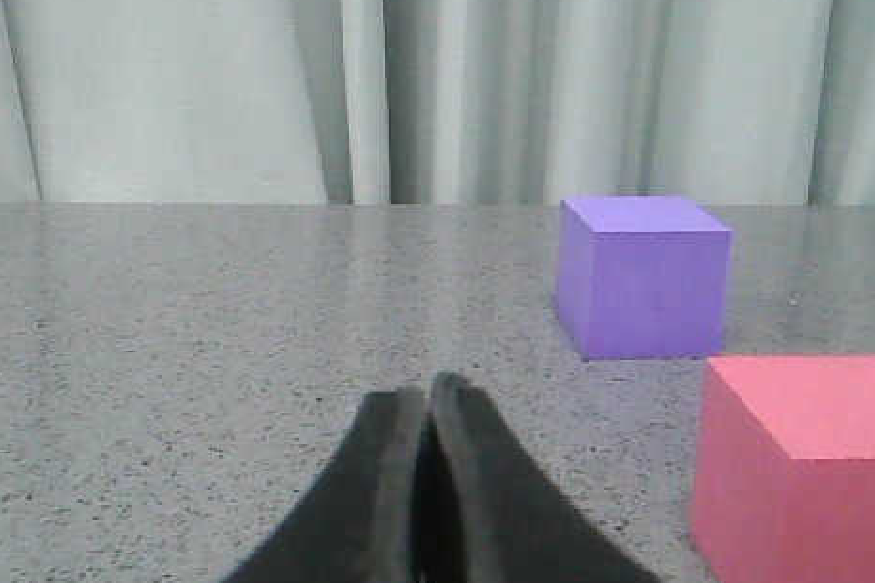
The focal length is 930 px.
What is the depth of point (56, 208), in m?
0.640
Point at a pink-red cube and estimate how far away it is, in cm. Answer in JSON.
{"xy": [851, 502], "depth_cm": 22.6}
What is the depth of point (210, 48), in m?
0.632
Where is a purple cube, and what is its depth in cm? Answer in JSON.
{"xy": [641, 273], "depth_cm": 40.6}
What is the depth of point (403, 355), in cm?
41.6
